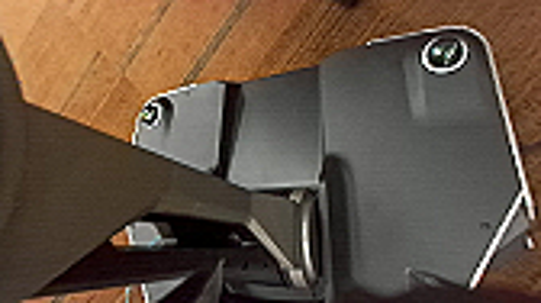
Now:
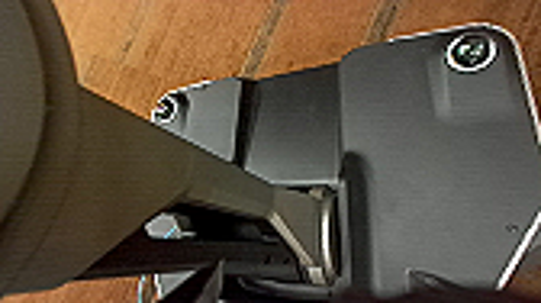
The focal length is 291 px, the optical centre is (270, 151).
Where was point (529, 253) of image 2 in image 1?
[500, 249]
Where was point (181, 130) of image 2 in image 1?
[165, 136]
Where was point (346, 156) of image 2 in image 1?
[327, 159]
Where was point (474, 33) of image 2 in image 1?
[447, 36]
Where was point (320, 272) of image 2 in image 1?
[301, 275]
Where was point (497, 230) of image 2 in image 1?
[472, 228]
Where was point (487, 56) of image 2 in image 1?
[459, 59]
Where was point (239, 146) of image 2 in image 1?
[223, 151]
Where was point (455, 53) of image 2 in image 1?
[429, 55]
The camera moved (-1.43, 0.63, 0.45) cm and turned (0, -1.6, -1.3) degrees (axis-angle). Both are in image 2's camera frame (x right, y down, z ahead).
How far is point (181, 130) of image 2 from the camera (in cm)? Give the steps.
Same point in image 1: (165, 136)
Lens distortion: small
Corrected for the turn = (165, 136) rotated by (0, 1.6, 1.3) degrees = (174, 134)
Shift in x = 174 - 181 = -7 px, too small to triangulate
Estimated depth ≈ 58.6 cm
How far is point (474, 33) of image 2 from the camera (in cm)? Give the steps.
Same point in image 1: (447, 36)
Lens distortion: small
Corrected for the turn = (447, 36) rotated by (0, 1.6, 1.3) degrees = (461, 38)
Shift in x = 461 - 474 = -13 px
Pixels from centre = 461 - 270 = 191 px
Depth = (focal length × move right - pixels from centre × move ahead) / shift = (291 × (-1.43) - 191 × 0.45) / (-13) = (-416.13 - 85.95) / (-13) = -502.08 / (-13) = 38.6 cm
